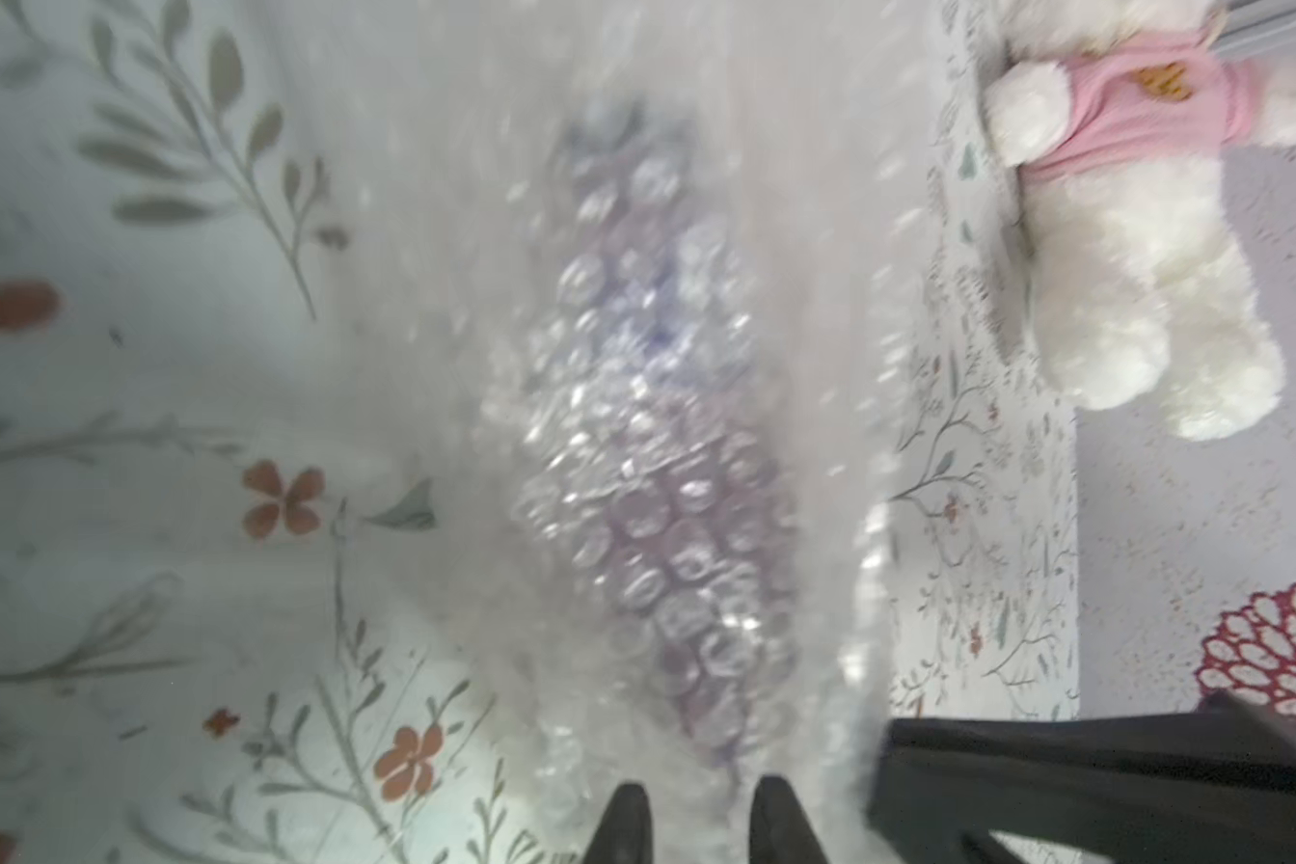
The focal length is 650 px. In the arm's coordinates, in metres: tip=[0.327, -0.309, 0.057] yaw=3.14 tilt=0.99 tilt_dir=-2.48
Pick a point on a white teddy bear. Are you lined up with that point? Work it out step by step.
White teddy bear: at (1120, 106)
Going straight down, the gripper lands at: (538, 741)
Error right in the image: about 0.355 m
Error up in the image: about 0.253 m
Image right, in the arm's axes = (cos(yaw), sin(yaw)) = (cos(3.14), sin(3.14)) = (-1.000, 0.002)
Image up, in the arm's axes = (-sin(yaw), cos(yaw)) = (-0.002, -1.000)
Move = error right * image right + error up * image up = 0.355 * (-1.000, 0.002) + 0.253 * (-0.002, -1.000) = (-0.356, -0.252) m
Target = tip + move = (0.327, -0.309) + (-0.356, -0.252) = (-0.029, -0.561) m
Length of the move = sqrt((-0.356)^2 + (-0.252)^2) = 0.436 m
Lined up (within 0.02 m)? 0.436 >= 0.02, so no
